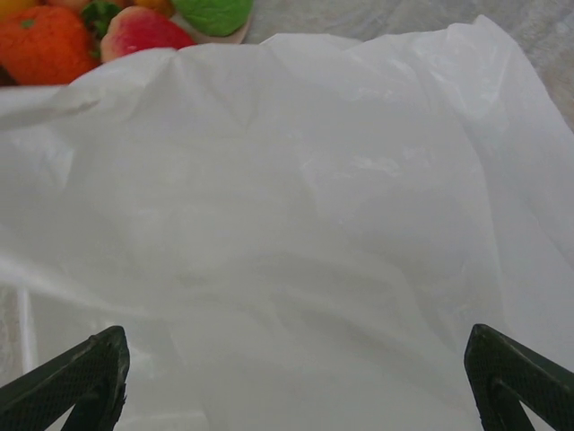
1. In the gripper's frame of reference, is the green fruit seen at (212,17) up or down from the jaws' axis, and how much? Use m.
0.093 meters up
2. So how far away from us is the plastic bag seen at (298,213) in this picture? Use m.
0.241 meters
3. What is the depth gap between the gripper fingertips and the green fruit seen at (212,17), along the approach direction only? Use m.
0.236 meters
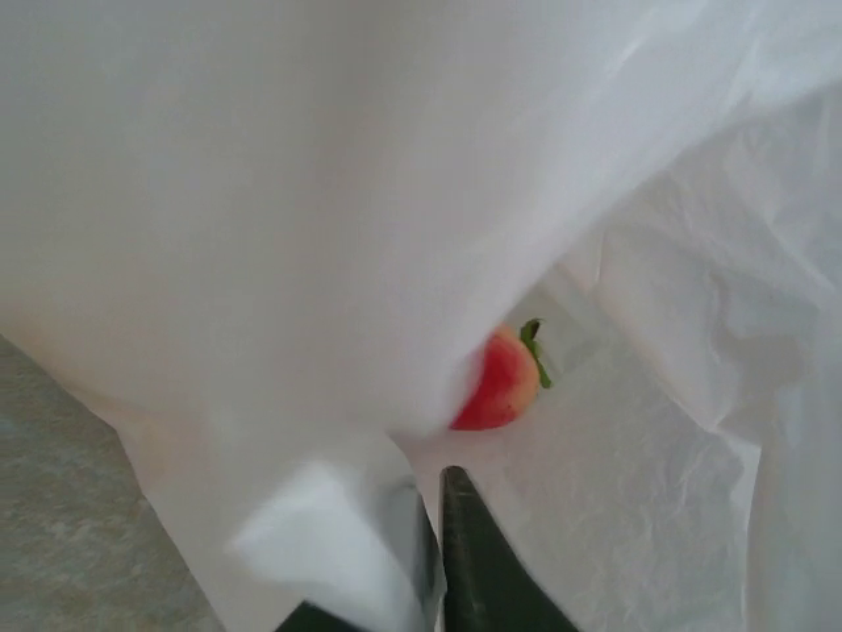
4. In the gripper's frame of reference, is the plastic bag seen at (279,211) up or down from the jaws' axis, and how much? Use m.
0.033 meters up
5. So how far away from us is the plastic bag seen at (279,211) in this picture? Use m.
0.146 meters
